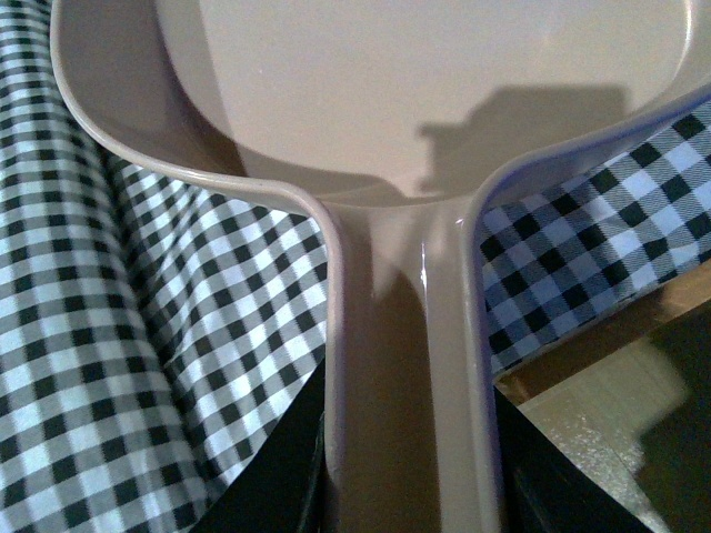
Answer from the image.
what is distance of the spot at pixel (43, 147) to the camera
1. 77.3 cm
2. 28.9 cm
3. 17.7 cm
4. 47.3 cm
2
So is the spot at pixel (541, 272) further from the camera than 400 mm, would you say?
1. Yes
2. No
2
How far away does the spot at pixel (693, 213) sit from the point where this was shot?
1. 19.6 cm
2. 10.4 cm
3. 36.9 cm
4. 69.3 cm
1
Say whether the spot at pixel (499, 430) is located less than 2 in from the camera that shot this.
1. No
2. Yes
1
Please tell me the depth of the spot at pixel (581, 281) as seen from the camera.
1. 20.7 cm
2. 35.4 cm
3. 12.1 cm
1
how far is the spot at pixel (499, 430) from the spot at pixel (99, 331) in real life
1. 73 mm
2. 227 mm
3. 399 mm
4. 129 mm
2
